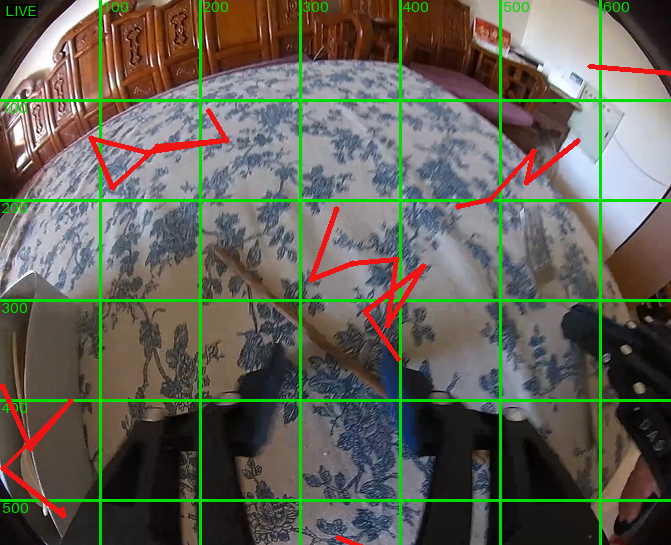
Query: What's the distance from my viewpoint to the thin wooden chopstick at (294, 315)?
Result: roughly 14.0 centimetres
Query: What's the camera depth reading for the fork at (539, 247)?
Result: roughly 12.5 centimetres
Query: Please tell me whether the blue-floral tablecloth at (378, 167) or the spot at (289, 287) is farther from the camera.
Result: the blue-floral tablecloth at (378, 167)
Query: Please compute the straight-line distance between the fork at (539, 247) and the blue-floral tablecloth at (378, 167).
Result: roughly 14.5 centimetres
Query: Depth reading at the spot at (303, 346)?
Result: roughly 13.2 centimetres
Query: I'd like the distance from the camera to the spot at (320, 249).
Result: roughly 16.1 centimetres
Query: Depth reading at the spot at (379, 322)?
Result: roughly 14.0 centimetres
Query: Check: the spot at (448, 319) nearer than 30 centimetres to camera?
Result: yes
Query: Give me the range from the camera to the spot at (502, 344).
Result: roughly 13.5 centimetres
